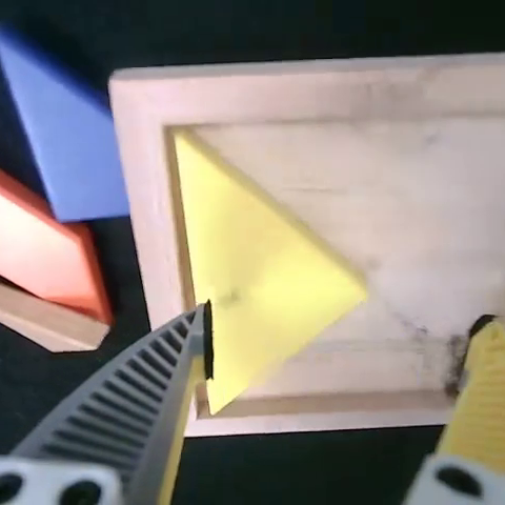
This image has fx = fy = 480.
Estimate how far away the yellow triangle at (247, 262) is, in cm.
13.2
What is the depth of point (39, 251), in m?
0.13
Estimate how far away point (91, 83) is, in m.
0.11
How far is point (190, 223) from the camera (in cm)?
12.2
